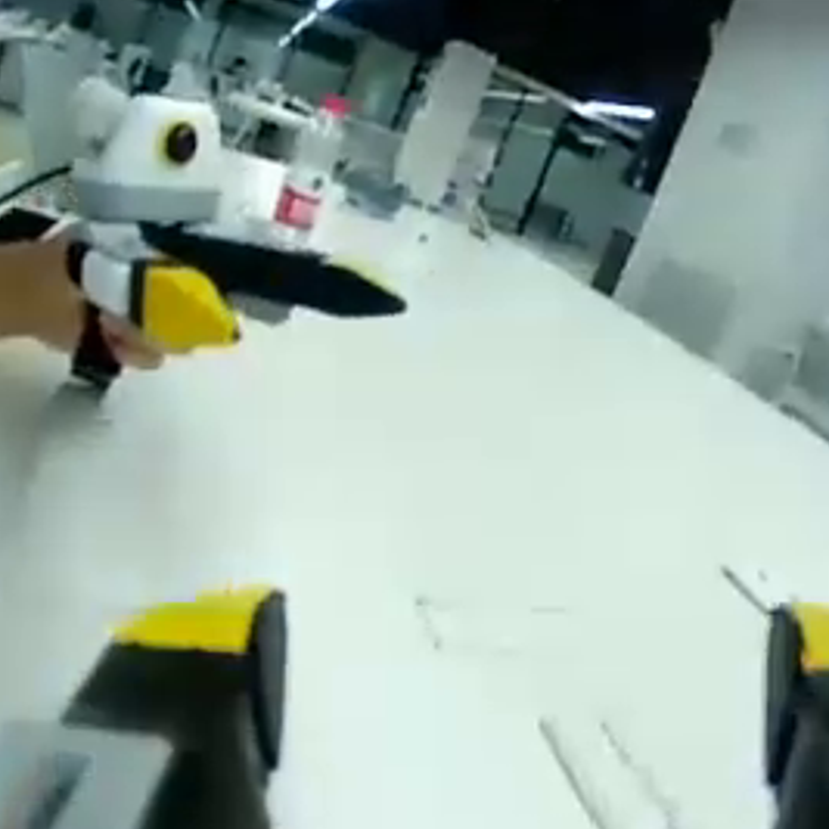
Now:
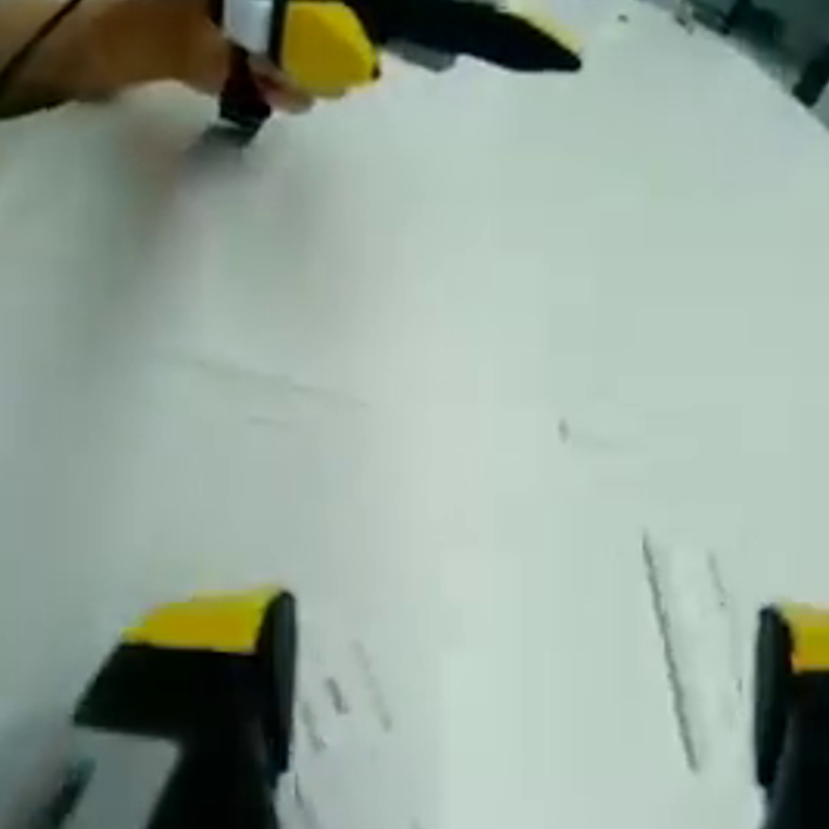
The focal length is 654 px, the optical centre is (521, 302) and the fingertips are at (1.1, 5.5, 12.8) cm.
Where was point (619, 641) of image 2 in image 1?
[542, 813]
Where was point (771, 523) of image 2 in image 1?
[652, 680]
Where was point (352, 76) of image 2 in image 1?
[210, 339]
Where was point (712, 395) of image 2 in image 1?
[571, 585]
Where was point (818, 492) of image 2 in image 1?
[690, 646]
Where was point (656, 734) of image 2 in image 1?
out of view
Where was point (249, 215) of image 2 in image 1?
[112, 464]
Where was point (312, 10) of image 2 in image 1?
[168, 277]
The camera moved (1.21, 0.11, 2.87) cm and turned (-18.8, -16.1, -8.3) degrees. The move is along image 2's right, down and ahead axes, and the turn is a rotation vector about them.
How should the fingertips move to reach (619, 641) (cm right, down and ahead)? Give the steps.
Match in image 1: (542, 813)
Lens distortion: too large to triangulate
Estimated depth ≈ 21.6 cm
Right of the camera ≈ 3.6 cm
Down from the camera ≈ 12.5 cm
From the fingertips = (right, down, depth) − fingertips = (3.6, 12.5, 21.6) − (1.1, 5.5, 12.8) = (2.5, 7.0, 8.8) cm
Between the fingers? no
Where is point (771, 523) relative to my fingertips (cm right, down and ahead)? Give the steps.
Match in image 1: (652, 680)
Lens distortion: too large to triangulate
Estimated depth ≈ 29.6 cm
Right of the camera ≈ 12.4 cm
Down from the camera ≈ 11.0 cm
From the fingertips = (right, down, depth) − fingertips = (12.4, 11.0, 29.6) − (1.1, 5.5, 12.8) = (11.3, 5.5, 16.8) cm
Between the fingers? no
